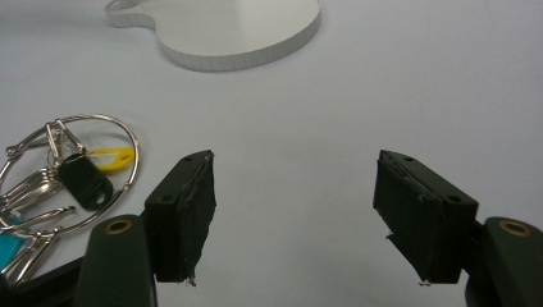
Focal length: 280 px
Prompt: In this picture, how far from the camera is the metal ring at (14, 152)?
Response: approximately 18.2 cm

